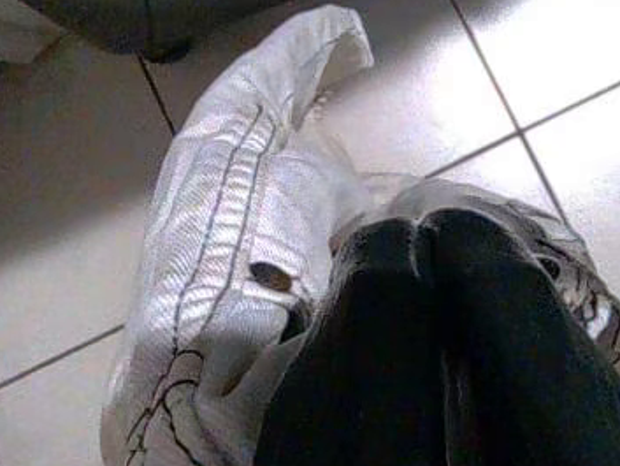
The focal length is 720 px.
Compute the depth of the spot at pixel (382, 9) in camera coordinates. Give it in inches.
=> 24.6 in or so.
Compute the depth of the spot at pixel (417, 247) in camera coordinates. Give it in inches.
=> 3.3 in or so.
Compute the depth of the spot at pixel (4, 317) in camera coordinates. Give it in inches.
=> 26.7 in or so.
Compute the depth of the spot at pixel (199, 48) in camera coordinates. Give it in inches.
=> 25.3 in or so.
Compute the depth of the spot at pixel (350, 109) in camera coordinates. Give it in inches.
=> 25.0 in or so.
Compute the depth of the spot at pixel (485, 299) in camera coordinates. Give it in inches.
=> 2.8 in or so.
